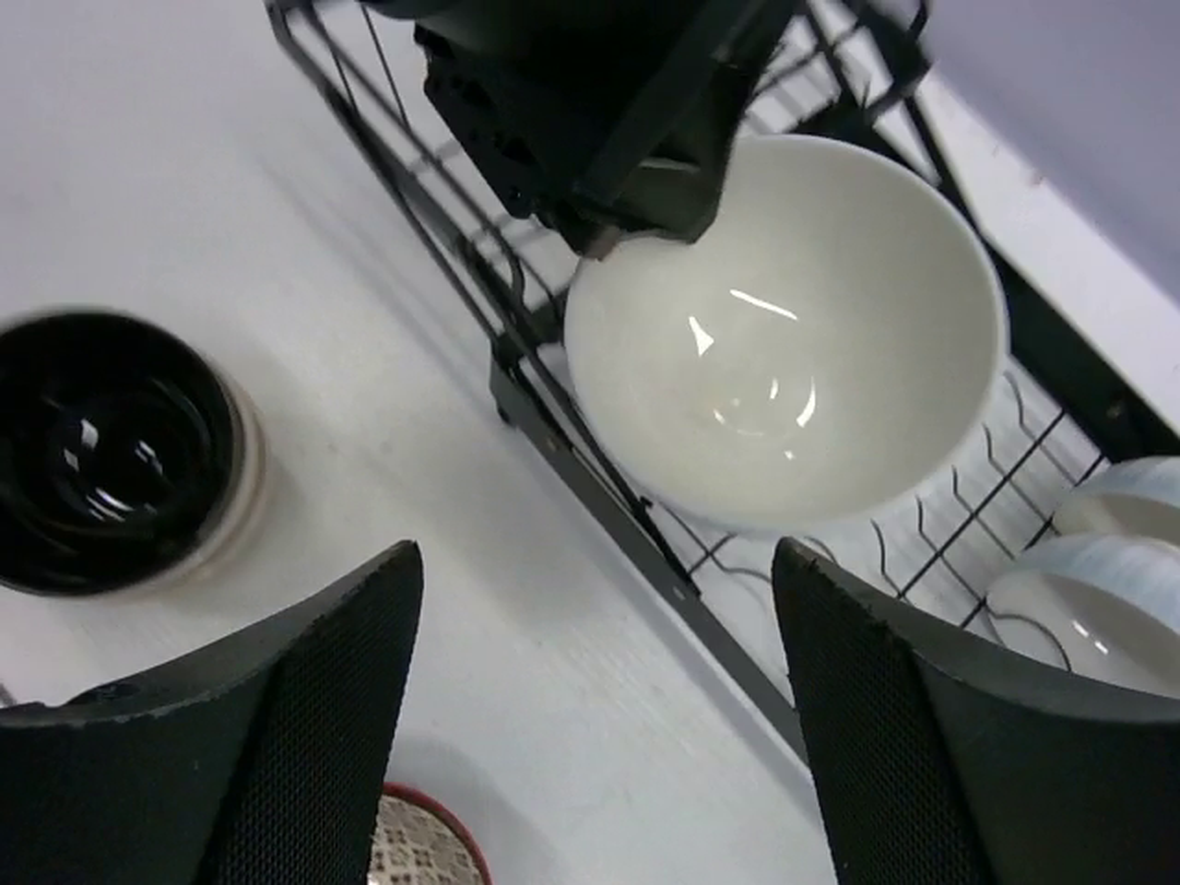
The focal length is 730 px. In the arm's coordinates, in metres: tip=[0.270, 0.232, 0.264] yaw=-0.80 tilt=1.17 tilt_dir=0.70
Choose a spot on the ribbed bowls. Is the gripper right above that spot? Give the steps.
Ribbed bowls: pixel (1079, 618)
Going straight down, the gripper lands at: (529, 618)
Gap right in the picture ≈ 0.281 m
Gap up in the picture ≈ -0.002 m
Picture right, in the arm's axes = (cos(yaw), sin(yaw)) = (cos(-0.80), sin(-0.80)) = (0.697, -0.717)
Picture up, in the arm's axes = (-sin(yaw), cos(yaw)) = (0.717, 0.697)
Move = gap right × picture right + gap up × picture up = 0.281 × (0.697, -0.717) + (-0.002) × (0.717, 0.697) = (0.194, -0.203) m
New position = tip + move = (0.270, 0.232) + (0.194, -0.203) = (0.464, 0.029) m
Distance to move = √(0.194² + (-0.203)²) = 0.281 m
Lined up (within 0.02 m)? 0.281 ≥ 0.02, so no
